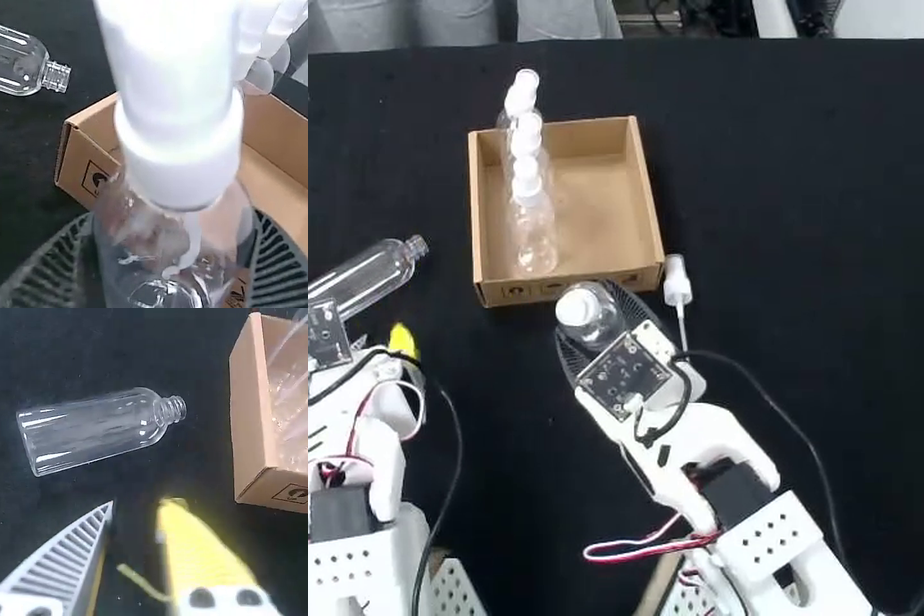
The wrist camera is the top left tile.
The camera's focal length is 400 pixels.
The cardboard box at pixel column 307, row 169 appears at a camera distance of 30.5 cm.
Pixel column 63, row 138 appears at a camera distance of 21.9 cm.
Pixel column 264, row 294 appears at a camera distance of 9.3 cm.
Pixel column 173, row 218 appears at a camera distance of 9.8 cm.
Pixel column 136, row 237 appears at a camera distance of 10.4 cm.
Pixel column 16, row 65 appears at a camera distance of 26.3 cm.
